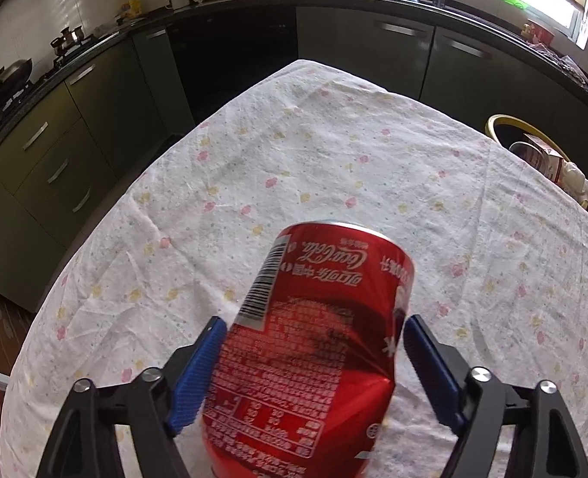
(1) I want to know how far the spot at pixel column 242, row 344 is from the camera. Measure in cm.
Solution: 8.9
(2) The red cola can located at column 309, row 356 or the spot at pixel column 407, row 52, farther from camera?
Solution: spot at pixel column 407, row 52
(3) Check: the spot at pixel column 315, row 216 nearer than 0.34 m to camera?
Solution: Yep.
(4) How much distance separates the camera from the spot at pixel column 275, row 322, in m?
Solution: 0.088
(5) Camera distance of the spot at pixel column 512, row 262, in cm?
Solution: 14.5
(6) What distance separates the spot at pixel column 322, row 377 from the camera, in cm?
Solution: 7.4
